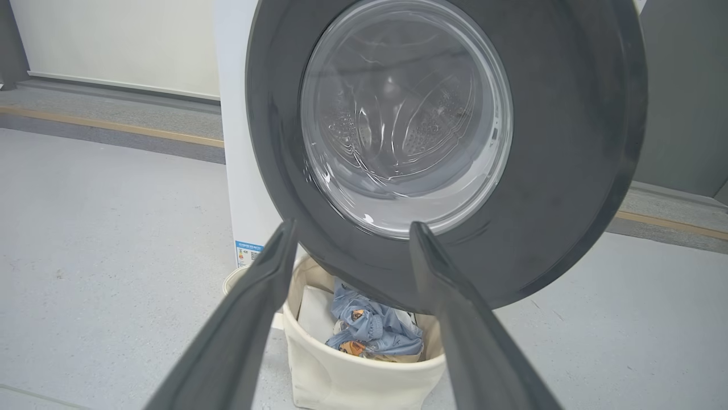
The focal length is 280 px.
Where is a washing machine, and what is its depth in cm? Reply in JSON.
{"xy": [443, 113], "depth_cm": 46.5}
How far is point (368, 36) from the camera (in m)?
0.411
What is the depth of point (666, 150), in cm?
127.2
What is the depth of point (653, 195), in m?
1.311
